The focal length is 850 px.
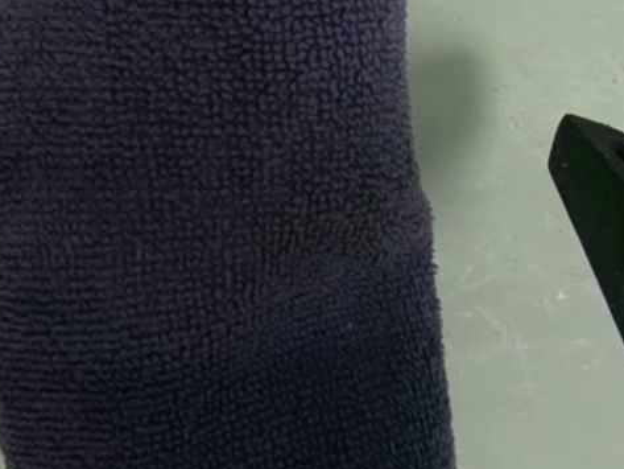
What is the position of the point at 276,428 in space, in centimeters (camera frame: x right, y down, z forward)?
(-0.5, 2.5, 11.5)

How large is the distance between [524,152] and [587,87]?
15 mm

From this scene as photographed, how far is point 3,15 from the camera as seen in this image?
0.321 feet

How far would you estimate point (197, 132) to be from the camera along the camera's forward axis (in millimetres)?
103

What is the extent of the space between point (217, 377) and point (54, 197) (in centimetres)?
3.1

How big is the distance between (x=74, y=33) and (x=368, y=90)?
37mm

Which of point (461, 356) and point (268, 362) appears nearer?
point (268, 362)

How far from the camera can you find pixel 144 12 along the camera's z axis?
0.321 ft

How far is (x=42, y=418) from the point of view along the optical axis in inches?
4.35

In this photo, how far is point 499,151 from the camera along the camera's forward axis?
15.6 centimetres

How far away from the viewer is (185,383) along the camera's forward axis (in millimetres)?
111

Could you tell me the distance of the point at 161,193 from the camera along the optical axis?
10.4 cm

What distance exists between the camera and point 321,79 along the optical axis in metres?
0.105

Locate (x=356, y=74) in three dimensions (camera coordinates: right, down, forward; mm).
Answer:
(5, -20, 107)

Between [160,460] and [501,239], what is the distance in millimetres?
77

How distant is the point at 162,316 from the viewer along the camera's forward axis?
4.25 inches

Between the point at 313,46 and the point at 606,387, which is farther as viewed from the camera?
the point at 606,387

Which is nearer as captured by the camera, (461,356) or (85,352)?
(85,352)

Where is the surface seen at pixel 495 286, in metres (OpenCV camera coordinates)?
(0.032, 0.009, 0.162)

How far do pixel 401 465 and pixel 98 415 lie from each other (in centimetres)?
4.1

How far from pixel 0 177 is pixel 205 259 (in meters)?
0.028
